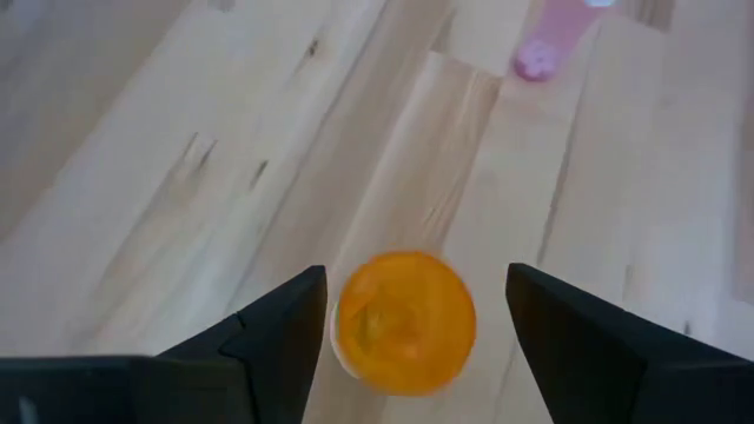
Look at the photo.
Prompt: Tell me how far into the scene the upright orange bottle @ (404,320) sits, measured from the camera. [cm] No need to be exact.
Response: ~11 cm

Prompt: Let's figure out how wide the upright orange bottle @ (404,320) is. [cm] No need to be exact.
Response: ~4 cm

